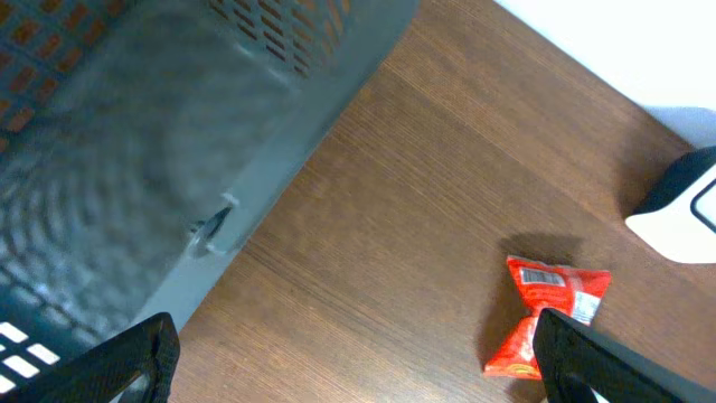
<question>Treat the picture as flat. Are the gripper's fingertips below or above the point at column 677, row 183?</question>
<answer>Below.</answer>
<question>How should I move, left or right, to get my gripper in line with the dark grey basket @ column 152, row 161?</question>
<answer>Left.</answer>
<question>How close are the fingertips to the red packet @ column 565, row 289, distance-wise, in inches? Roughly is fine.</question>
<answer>15 inches.</answer>
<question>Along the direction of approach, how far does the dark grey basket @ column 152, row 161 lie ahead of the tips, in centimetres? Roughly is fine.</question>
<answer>28 centimetres.</answer>
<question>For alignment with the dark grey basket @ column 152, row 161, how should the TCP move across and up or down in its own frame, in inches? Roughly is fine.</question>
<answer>Left by 8 inches; down by 2 inches.</answer>
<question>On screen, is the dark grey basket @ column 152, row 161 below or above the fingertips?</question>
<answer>Above.</answer>
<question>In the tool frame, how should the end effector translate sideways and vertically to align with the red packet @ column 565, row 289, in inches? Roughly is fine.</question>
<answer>Right by 9 inches; down by 7 inches.</answer>
